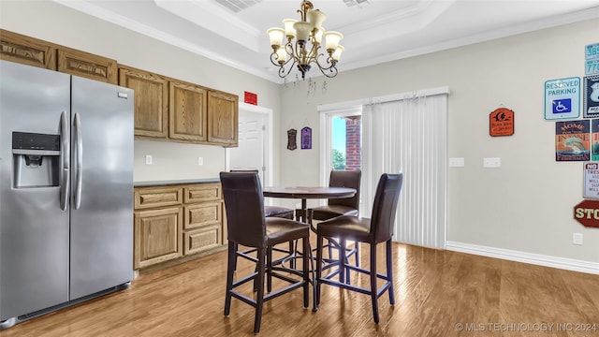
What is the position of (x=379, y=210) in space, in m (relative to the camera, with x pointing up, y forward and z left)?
(-0.29, 2.01, -0.56)

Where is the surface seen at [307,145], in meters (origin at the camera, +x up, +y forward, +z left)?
(0.41, 5.04, -0.14)

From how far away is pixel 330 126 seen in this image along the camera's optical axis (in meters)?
4.90

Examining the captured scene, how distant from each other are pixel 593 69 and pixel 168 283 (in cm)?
474

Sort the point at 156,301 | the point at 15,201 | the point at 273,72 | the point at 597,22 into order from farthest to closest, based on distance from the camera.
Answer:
1. the point at 273,72
2. the point at 597,22
3. the point at 156,301
4. the point at 15,201

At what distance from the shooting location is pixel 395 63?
4137mm

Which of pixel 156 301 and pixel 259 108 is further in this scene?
pixel 259 108

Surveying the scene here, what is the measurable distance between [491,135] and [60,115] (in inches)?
170

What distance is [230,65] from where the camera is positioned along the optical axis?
4.39 m

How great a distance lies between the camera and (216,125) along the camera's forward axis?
379 cm

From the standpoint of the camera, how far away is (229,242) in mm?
2086

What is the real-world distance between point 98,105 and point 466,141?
3.99 metres

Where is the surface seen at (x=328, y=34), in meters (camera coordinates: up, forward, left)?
(1.17, 2.49, -0.25)

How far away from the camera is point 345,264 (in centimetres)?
245

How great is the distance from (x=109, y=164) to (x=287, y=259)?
175cm

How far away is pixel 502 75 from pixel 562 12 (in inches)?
29.2

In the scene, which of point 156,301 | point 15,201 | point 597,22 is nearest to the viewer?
point 15,201

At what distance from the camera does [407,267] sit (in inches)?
122

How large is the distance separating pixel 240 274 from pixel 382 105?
120 inches

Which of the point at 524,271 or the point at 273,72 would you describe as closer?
the point at 524,271

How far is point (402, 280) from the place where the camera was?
273 centimetres

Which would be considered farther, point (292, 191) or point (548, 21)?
point (548, 21)

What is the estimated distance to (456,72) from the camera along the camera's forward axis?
145 inches
